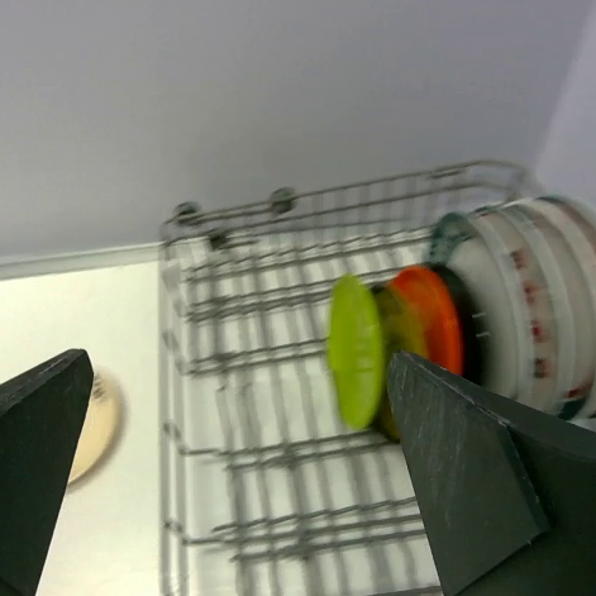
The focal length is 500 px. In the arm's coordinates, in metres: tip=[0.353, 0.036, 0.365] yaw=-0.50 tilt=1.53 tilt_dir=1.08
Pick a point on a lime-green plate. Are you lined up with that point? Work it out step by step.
Lime-green plate: at (354, 349)
Where the gripper would land, going straight down: (304, 571)
Error right in the picture ≈ 0.063 m
Error up in the picture ≈ 0.167 m
Picture right, in the arm's axes = (cos(yaw), sin(yaw)) = (cos(-0.50), sin(-0.50)) = (0.878, -0.479)
Picture up, in the arm's axes = (-sin(yaw), cos(yaw)) = (0.479, 0.878)
Move = error right × picture right + error up × picture up = 0.063 × (0.878, -0.479) + 0.167 × (0.479, 0.878) = (0.135, 0.116) m
Goal = tip + move = (0.353, 0.036) + (0.135, 0.116) = (0.488, 0.152) m
Length of the move = √(0.135² + 0.116²) = 0.178 m
Lined up (within 0.02 m)? 0.178 ≥ 0.02, so no
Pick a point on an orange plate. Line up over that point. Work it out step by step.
Orange plate: at (429, 315)
Where the gripper would land, going straight down: (304, 571)
Error right in the picture ≈ 0.122 m
Error up in the picture ≈ 0.165 m
Picture right, in the arm's axes = (cos(yaw), sin(yaw)) = (cos(-0.50), sin(-0.50)) = (0.878, -0.479)
Picture up, in the arm's axes = (-sin(yaw), cos(yaw)) = (0.479, 0.878)
Move = error right × picture right + error up × picture up = 0.122 × (0.878, -0.479) + 0.165 × (0.479, 0.878) = (0.186, 0.086) m
Goal = tip + move = (0.353, 0.036) + (0.186, 0.086) = (0.539, 0.122) m
Length of the move = √(0.186² + 0.086²) = 0.205 m
Lined up before the move (within 0.02 m)? 0.205 ≥ 0.02, so no
